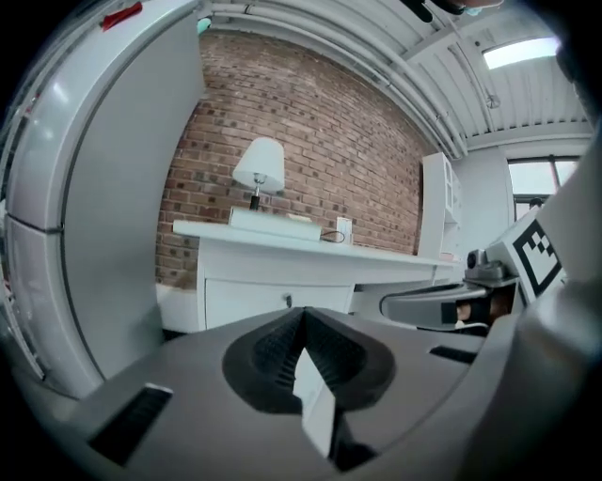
Estimate how far from the lens the point at (216, 173) is. -> 62.0 cm
Which is nearest the camera out of the point at (376, 176) and the point at (221, 154)? -> the point at (221, 154)
farther from camera: the point at (283, 196) or the point at (406, 235)? -> the point at (406, 235)
Tell me the distance between the camera and the point at (183, 316). -> 58.2 cm
Estimate how far from the lens the point at (429, 207) is. -> 117.3 cm
What is the Euclidean distance between the point at (429, 207) and the point at (406, 235)? -> 41.5 cm
